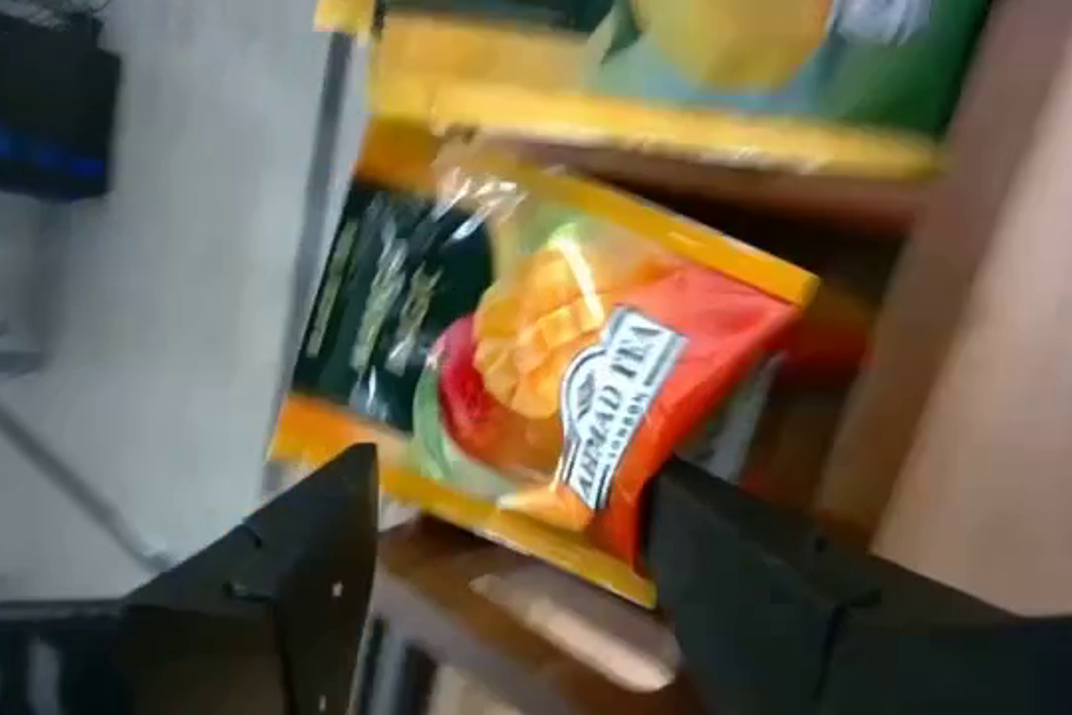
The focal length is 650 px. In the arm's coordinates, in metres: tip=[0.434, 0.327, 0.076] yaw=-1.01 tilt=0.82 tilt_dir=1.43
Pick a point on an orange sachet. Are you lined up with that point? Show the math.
Orange sachet: at (614, 388)
Spot straight below the gripper: (531, 475)
Offset right in the image ≈ 0.016 m
Offset up in the image ≈ 0.014 m
Image right, in the arm's axes = (cos(yaw), sin(yaw)) = (cos(-1.01), sin(-1.01)) = (0.532, -0.847)
Image up, in the arm's axes = (-sin(yaw), cos(yaw)) = (0.847, 0.532)
Move = offset right × image right + offset up × image up = 0.016 × (0.532, -0.847) + 0.014 × (0.847, 0.532) = (0.020, -0.006) m
Target = tip + move = (0.434, 0.327) + (0.020, -0.006) = (0.454, 0.321) m
Length of the move = √(0.020² + (-0.006)²) = 0.021 m
Lined up (within 0.02 m)? 0.021 ≥ 0.02, so no
